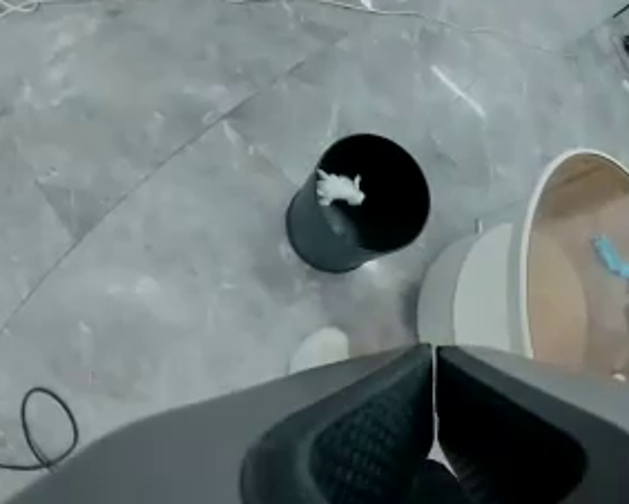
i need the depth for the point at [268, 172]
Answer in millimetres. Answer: about 762 millimetres
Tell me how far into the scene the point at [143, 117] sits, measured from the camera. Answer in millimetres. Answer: about 710 millimetres
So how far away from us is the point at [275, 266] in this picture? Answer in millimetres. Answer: about 736 millimetres
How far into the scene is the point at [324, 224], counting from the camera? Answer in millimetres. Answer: about 556 millimetres
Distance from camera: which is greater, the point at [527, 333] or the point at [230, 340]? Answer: the point at [230, 340]
